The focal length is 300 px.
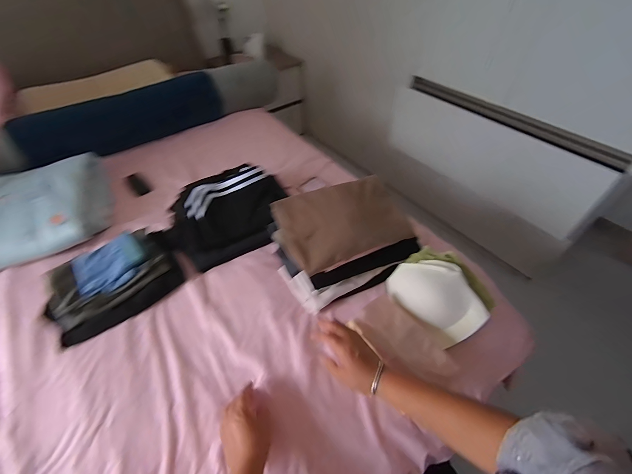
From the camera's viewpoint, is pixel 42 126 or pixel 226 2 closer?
pixel 42 126

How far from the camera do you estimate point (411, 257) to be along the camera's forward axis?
0.688 metres

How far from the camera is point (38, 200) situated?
31.91 inches

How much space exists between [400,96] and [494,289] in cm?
95.3

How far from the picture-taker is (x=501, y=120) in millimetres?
1042

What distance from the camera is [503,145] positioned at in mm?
1056

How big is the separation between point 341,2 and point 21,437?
6.517 ft

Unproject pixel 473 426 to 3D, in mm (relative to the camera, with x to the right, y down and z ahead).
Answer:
(211, 255, 403)

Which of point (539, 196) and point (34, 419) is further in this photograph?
point (539, 196)

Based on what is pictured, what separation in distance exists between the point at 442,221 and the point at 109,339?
4.786 feet

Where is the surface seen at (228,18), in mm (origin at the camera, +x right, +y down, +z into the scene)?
(-526, -1319, 1815)

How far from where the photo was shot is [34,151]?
102.2cm

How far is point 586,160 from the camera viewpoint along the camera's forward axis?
2.947 feet

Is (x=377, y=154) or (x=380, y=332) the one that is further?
(x=377, y=154)

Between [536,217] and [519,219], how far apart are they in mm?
62

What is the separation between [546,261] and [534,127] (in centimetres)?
52.3

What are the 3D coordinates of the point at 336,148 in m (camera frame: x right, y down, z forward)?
(0.149, -0.637, 2.167)

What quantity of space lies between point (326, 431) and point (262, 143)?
3.086ft

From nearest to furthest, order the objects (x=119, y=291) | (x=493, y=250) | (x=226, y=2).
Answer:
1. (x=119, y=291)
2. (x=493, y=250)
3. (x=226, y=2)

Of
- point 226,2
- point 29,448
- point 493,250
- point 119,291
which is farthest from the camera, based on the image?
point 226,2

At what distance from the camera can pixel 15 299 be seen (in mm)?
706

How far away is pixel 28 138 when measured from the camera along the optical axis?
1.010 metres

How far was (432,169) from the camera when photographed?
1.358 m
